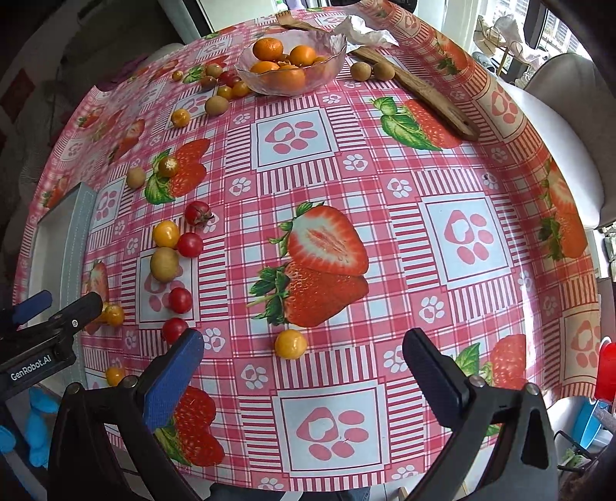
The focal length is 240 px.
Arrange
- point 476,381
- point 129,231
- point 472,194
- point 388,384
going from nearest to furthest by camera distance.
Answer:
point 476,381 → point 388,384 → point 472,194 → point 129,231

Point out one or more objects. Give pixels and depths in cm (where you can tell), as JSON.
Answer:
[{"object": "grey upholstered chair", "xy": [566, 115]}, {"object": "long wooden board", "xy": [419, 90], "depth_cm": 18.2}]

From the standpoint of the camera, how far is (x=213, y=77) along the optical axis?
9.22 inches

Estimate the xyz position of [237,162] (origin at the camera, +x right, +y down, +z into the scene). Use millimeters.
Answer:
(-58, -92, 196)

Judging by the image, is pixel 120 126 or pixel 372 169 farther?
pixel 120 126

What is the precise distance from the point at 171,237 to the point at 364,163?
16.7 centimetres

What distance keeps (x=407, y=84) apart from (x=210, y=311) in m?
0.298

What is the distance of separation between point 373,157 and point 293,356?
0.532ft

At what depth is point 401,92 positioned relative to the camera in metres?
0.194

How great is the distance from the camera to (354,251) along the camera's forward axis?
0.522 ft

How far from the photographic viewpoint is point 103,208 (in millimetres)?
223

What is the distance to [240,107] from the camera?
0.221 m

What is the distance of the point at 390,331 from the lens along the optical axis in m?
0.142

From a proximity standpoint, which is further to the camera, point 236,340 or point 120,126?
point 120,126

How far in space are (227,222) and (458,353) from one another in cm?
19.9

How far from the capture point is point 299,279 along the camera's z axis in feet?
0.525

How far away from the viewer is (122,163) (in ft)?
0.788

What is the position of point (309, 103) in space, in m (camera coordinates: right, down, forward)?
(0.008, -0.165, 0.205)
